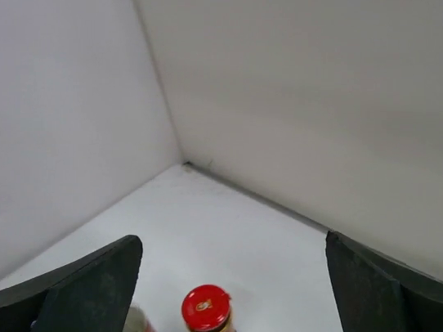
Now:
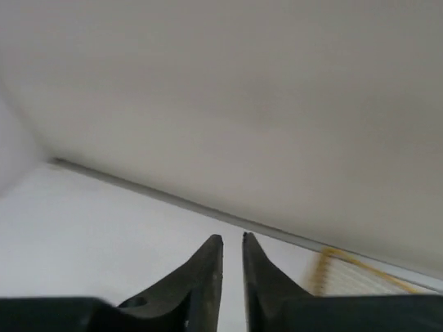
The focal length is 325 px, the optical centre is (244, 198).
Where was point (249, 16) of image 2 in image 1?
[440, 58]
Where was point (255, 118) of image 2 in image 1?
[413, 150]
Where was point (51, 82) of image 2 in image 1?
[212, 97]
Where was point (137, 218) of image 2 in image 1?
[261, 227]
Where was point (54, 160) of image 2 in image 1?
[186, 163]
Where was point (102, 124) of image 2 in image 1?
[246, 138]
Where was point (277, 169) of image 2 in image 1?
[420, 202]
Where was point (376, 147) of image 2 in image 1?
out of view
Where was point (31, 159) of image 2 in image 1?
[168, 160]
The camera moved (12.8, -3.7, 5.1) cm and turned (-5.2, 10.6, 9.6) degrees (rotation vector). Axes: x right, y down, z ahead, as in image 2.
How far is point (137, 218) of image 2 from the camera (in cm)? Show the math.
Same point in image 1: (261, 227)
Lens distortion: small
With the camera's turn undone = (261, 227) rotated by (5.2, -10.6, -9.6) degrees = (203, 199)
Parallax in x = 203 - 137 = 66 px
Pixels from centre = 203 - 244 = -41 px
Depth = (focal length * move right - pixels from centre * move ahead) / parallax = (325 * 12.8 - (-41) * 5.1) / 66 = (4160 - (-209.1)) / 66 = 4369.1 / 66 = 66.2 cm
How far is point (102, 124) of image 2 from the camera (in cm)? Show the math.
Same point in image 1: (246, 138)
Lens distortion: small
With the camera's turn undone = (246, 138) rotated by (5.2, -10.6, -9.6) degrees = (172, 111)
Parallax in x = 172 - 102 = 70 px
Pixels from centre = 172 - 244 = -72 px
Depth = (focal length * move right - pixels from centre * move ahead) / parallax = (325 * 12.8 - (-72) * 5.1) / 70 = (4160 - (-367.2)) / 70 = 4527.2 / 70 = 64.7 cm
